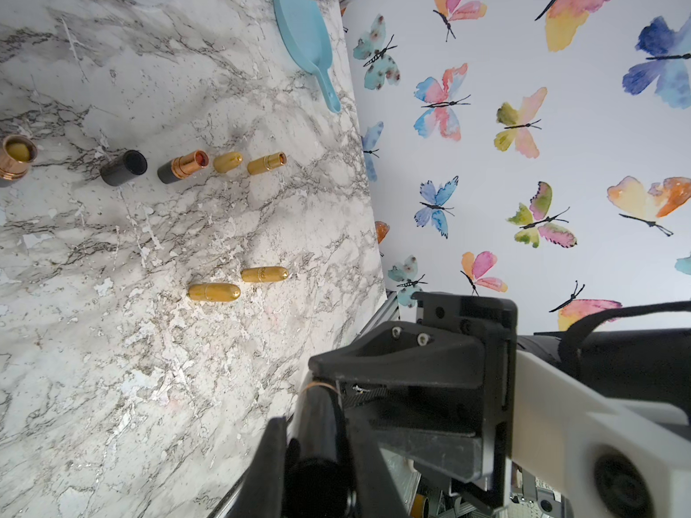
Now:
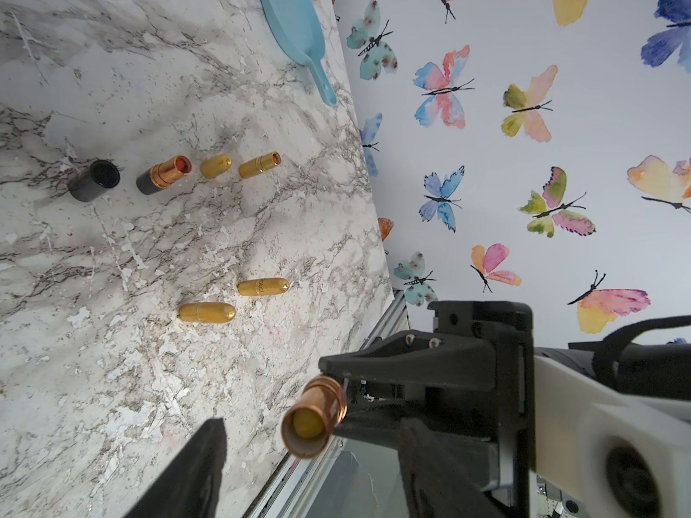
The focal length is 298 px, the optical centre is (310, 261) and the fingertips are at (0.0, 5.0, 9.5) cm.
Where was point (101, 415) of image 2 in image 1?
[118, 374]
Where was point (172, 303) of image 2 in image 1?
[183, 282]
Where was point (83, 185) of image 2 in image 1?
[114, 171]
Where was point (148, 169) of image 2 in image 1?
[169, 161]
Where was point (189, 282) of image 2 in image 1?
[198, 264]
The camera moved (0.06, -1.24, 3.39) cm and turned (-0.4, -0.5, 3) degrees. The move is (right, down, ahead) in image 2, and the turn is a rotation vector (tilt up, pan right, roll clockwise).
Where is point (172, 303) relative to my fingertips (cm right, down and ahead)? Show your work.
Match in image 1: (183, 282)
Lens distortion: small, but non-square pixels can throw off triangulation
Depth by eye ~ 29.6 cm
Right of the camera ~ -13.8 cm
Down from the camera ~ 3.9 cm
From the fingertips = (right, down, depth) - fingertips = (-13.8, 3.9, 29.6) - (0.0, 5.0, 9.5) = (-13.8, -1.1, 20.1) cm
Between the fingers? no
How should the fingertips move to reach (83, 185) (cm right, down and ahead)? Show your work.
Match in image 1: (114, 171)
Lens distortion: small
Without the rotation = (114, 171) rotated by (0.4, 0.5, -3) degrees = (113, 180)
Parallax in x = 113 - 83 = 30 px
Pixels from centre = 113 - 310 = -197 px
Depth = (focal length * move right - pixels from centre * move ahead) / parallax = (298 * 0.06 - (-197) * 3.39) / 30 = (17.88 - (-667.83)) / 30 = 685.71 / 30 = 22.9 cm
Right of the camera ~ -17.5 cm
Down from the camera ~ -5.5 cm
From the fingertips = (right, down, depth) - fingertips = (-17.5, -5.5, 22.9) - (0.0, 5.0, 9.5) = (-17.5, -10.5, 13.4) cm
Between the fingers? no
